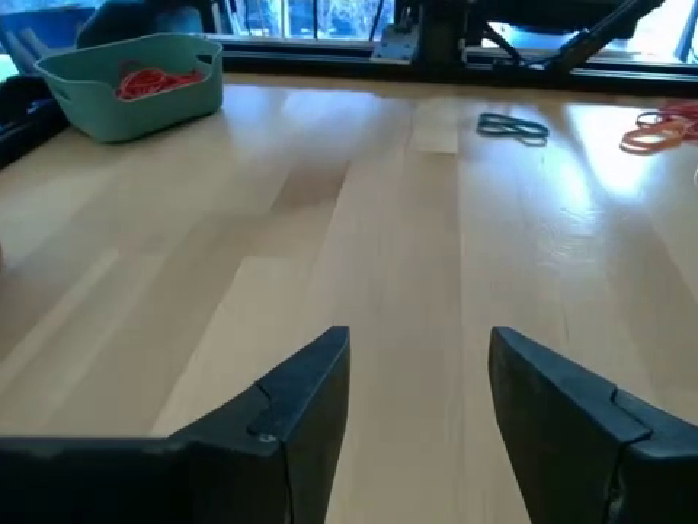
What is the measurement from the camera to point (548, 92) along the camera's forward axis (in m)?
0.53

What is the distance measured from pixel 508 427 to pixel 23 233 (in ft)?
1.15

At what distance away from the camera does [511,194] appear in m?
0.36

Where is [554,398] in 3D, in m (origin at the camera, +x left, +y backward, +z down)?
(-0.033, -0.072, 0.022)

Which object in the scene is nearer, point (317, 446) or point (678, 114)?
point (317, 446)

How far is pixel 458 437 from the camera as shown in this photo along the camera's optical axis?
20.3 centimetres

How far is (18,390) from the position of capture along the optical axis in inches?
9.01

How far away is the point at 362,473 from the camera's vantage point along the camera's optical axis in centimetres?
19.2

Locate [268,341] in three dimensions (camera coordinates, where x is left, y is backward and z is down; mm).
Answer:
(42, -250, 42)

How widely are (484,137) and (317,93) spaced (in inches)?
7.84

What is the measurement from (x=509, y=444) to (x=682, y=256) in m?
0.28

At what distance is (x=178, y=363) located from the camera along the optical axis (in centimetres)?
23.9

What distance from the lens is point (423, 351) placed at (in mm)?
241

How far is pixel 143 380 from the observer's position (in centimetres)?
23.2

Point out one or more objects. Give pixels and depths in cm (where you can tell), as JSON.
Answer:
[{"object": "grey band", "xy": [512, 128]}, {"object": "teal basket", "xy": [134, 79], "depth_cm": 45.2}]

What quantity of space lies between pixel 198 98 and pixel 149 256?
0.22 metres

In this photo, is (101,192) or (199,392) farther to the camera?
(101,192)

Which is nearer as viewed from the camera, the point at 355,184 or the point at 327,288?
the point at 327,288
